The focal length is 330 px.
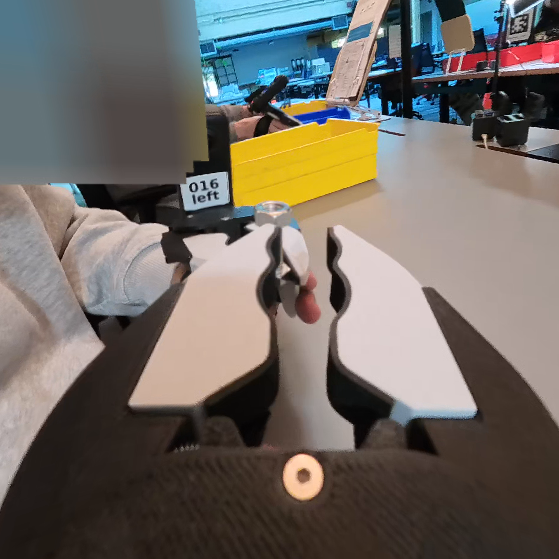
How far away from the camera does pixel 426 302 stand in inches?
3.49

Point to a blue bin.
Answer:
[320, 114]

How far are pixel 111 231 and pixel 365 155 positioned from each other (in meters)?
0.45

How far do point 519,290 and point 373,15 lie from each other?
50.67 inches

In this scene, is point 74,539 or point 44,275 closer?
point 74,539

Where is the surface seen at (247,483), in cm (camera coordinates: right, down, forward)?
(-0.4, 3.0, 5.4)

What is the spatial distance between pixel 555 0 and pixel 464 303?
130.80 inches

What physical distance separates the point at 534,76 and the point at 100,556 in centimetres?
252.3

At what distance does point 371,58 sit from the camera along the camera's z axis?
1095 mm

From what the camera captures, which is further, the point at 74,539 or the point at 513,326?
the point at 513,326

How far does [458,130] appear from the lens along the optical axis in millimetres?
833

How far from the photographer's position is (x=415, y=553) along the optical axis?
4.6cm

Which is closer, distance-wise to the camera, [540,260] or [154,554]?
[154,554]

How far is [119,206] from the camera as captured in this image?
3.573 ft

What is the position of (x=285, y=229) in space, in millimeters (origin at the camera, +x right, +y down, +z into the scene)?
(5, -34, 214)

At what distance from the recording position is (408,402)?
0.07m

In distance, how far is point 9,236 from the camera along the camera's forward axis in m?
0.29

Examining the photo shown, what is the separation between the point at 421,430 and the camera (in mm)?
64
